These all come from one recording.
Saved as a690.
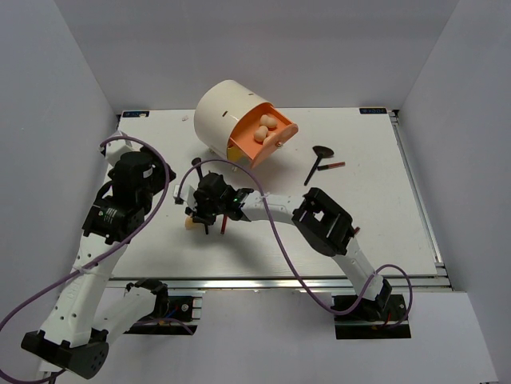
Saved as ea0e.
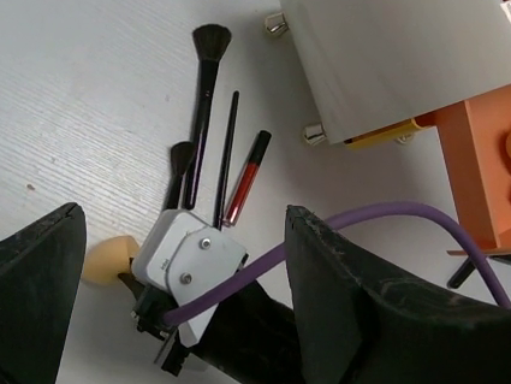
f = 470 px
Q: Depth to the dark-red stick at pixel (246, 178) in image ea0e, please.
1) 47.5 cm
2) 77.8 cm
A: 1
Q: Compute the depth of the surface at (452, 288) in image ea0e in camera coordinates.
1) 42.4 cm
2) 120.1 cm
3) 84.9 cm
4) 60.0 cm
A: 4
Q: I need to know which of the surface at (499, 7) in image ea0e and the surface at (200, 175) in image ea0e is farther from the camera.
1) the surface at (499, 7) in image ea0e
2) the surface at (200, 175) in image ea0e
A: 2
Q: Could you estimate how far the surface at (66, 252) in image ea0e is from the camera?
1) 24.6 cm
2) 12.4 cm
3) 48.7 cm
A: 2
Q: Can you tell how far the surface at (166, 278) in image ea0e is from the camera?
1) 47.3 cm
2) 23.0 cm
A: 2
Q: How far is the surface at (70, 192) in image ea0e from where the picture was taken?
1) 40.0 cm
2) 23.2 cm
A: 1
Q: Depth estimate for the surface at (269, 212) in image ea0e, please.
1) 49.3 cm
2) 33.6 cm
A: 1
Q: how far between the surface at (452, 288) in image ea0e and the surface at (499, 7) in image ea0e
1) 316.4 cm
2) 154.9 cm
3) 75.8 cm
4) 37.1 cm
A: 4
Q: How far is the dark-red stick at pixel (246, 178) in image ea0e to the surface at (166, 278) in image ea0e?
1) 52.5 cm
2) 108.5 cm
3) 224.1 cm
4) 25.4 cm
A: 4
